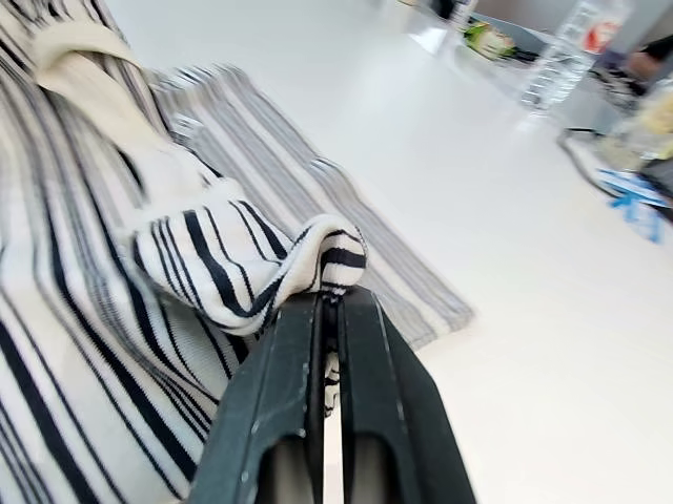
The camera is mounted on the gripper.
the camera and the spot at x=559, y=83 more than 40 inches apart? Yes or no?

no

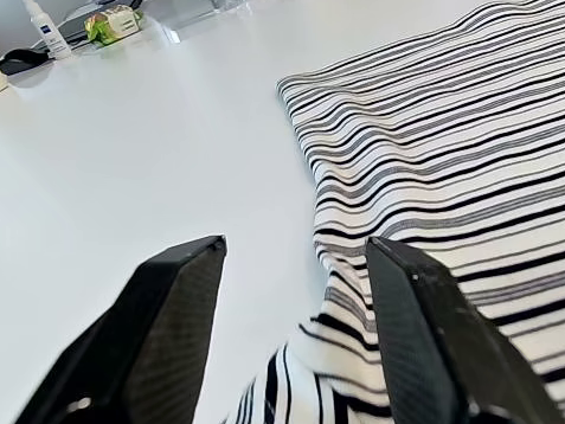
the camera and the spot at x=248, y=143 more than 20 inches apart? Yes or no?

no

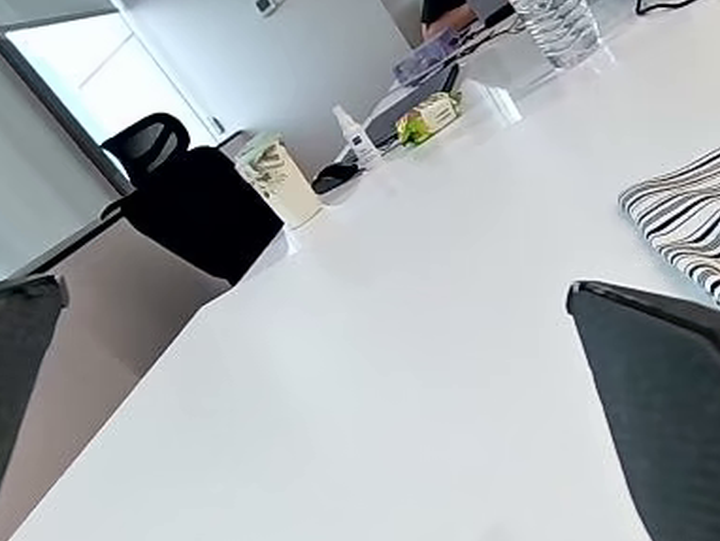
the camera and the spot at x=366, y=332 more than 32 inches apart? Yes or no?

no

